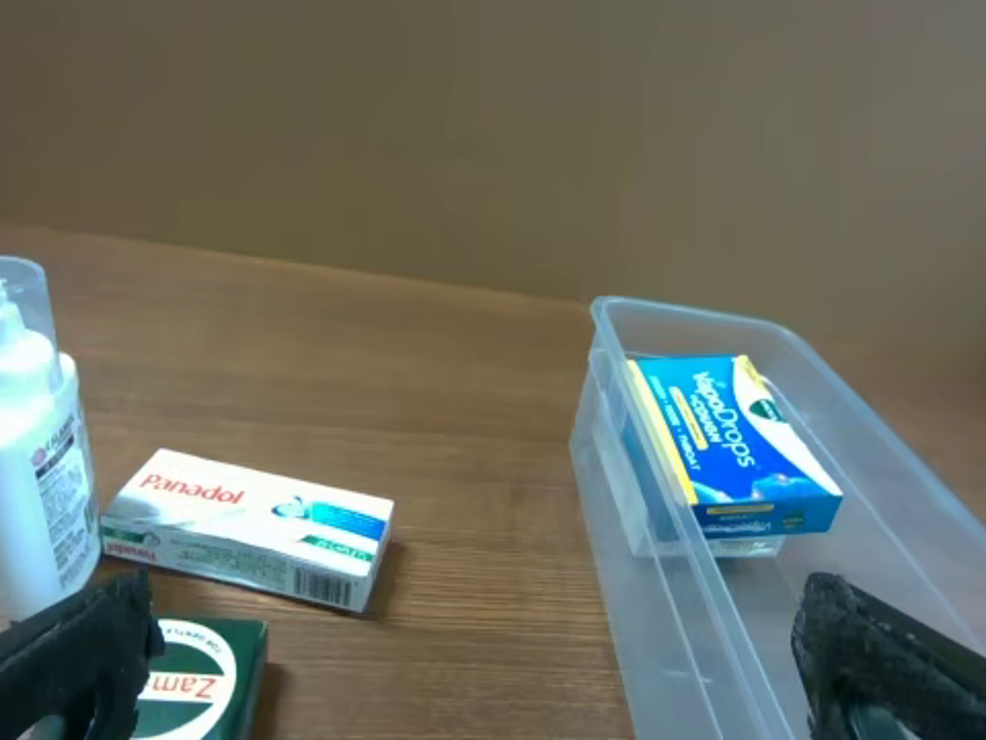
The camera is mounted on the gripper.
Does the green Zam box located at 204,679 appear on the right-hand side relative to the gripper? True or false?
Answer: False.
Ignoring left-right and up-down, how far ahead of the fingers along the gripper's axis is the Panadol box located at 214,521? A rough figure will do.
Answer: The approach-axis offset between the TCP and the Panadol box located at 214,521 is 158 mm.
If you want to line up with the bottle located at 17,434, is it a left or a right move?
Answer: Relative to the gripper, the bottle located at 17,434 is on the left.
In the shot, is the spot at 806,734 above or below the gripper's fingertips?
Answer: The spot at 806,734 appears below the gripper's fingertips in the shot.
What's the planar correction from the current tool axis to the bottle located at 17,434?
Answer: To line the gripper up with the bottle located at 17,434 in its own frame, it should move 154 mm to the left and 44 mm down.
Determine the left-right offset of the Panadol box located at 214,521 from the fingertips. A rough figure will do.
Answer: The arm's lateral step to align the jaws with the Panadol box located at 214,521 is 114 mm to the left.
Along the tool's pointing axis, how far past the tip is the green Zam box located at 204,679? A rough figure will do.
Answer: Measured along the approach axis, the fingertips are short of the green Zam box located at 204,679 by 86 mm.
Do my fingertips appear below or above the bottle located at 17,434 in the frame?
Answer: The fingertips appear below the bottle located at 17,434 in the frame.
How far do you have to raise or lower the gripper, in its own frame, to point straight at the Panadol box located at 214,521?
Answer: In the gripper's own frame, the vertical correction needed to align with the Panadol box located at 214,521 is 112 mm down.
